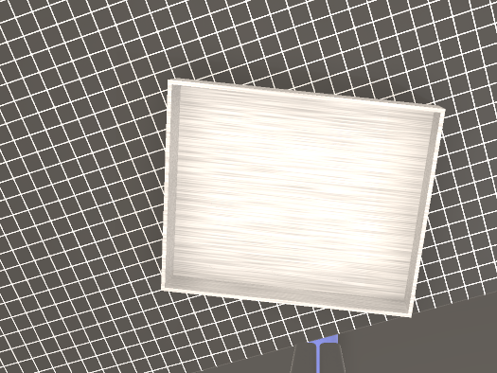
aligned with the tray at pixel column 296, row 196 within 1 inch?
no
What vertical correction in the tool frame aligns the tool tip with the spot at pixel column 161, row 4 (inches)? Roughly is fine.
Approximately 5 inches up.
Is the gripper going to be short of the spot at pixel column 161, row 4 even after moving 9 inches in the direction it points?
yes
